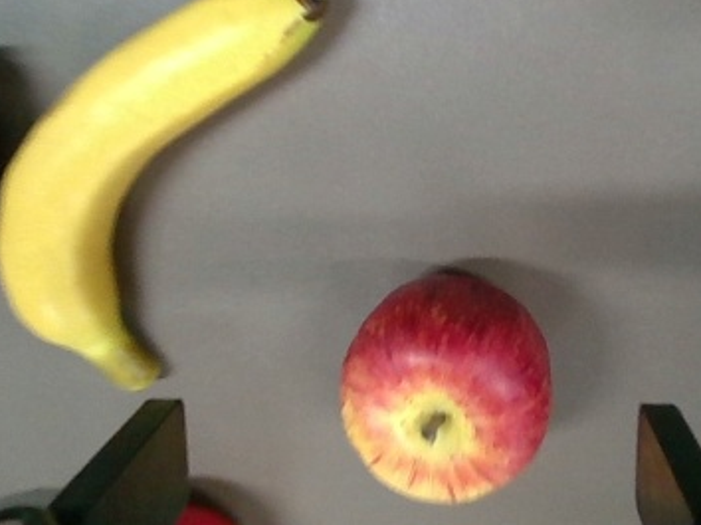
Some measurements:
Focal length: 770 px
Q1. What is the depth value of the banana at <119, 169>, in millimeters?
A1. approx. 283 mm

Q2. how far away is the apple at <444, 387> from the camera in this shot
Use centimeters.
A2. approx. 24.5 cm

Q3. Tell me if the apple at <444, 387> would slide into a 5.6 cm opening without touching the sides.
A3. no

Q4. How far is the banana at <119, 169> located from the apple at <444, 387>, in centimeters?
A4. approx. 14.4 cm

